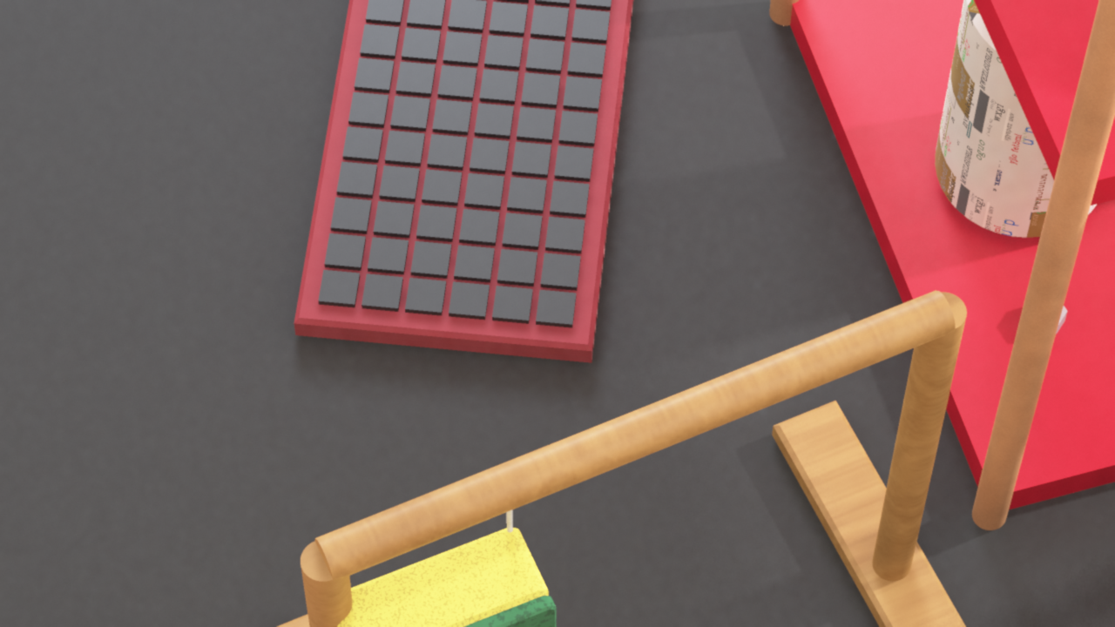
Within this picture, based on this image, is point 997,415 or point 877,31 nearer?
point 997,415

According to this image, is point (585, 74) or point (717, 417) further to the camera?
point (585, 74)

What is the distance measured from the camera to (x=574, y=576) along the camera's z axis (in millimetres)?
1348

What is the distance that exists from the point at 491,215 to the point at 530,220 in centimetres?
1.8

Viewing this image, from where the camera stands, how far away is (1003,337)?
4.556 ft

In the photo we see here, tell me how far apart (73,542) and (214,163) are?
19.8 cm

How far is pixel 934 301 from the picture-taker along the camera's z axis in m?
1.16

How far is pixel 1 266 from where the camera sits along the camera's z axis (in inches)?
56.09

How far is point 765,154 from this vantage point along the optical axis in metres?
1.46

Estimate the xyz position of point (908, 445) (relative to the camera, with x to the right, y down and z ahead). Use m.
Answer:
(0.135, 0.051, 1.236)

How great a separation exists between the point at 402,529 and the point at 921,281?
14.70 inches

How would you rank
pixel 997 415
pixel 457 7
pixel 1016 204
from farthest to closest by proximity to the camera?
1. pixel 457 7
2. pixel 1016 204
3. pixel 997 415

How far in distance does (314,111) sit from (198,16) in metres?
0.08

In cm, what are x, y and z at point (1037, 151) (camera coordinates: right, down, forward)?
(20.1, -6.8, 135.1)

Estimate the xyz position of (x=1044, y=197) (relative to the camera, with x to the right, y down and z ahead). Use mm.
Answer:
(209, -50, 1381)

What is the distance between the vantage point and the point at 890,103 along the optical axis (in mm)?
1452

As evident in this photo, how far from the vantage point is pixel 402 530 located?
1.11m

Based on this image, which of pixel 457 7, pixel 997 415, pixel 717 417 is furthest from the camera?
pixel 457 7

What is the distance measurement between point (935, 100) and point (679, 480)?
0.723ft

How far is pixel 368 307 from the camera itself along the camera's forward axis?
139.7cm

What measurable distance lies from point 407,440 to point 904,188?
0.25 meters

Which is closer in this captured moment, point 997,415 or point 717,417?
point 717,417

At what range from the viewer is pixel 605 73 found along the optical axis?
1.46 metres
